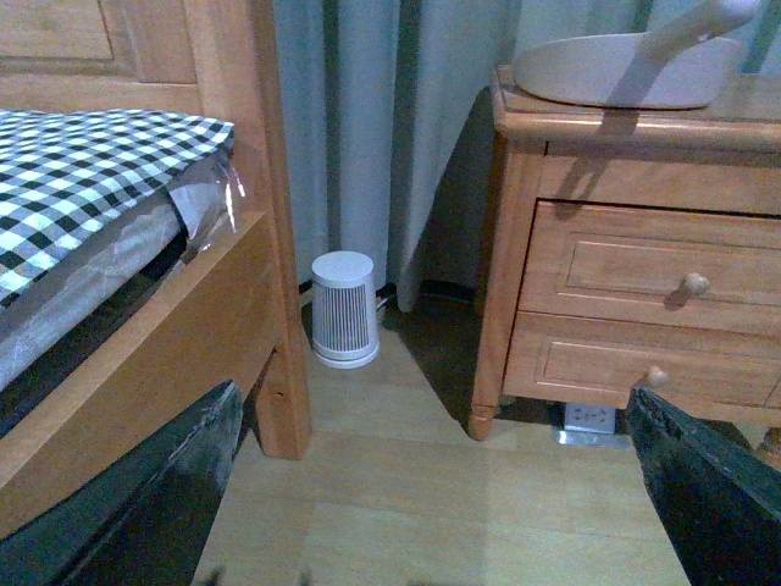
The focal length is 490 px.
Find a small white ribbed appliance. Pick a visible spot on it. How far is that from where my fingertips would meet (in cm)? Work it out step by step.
Where the fingertips would meet: at (433, 402), depth ≈ 10.2 cm
Small white ribbed appliance: at (343, 309), depth ≈ 87.4 cm
Forward = object depth − fingertip depth = 87.4 − 10.2 = 77.2 cm
Right of the fingertips ≈ -9.3 cm
Down from the fingertips ≈ -0.4 cm
Straight-line distance = √(forward² + right² + down²) = √(77.2² + (-9.3)² + (-0.4)²) = 77.8 cm
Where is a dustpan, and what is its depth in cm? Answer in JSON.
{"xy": [629, 67], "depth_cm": 46.0}
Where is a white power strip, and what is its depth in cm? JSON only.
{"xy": [588, 419], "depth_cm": 76.1}
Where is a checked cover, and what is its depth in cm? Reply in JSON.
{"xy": [86, 171], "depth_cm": 30.3}
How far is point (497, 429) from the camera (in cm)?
79.3
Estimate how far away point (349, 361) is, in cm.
92.7
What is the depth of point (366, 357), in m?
0.939
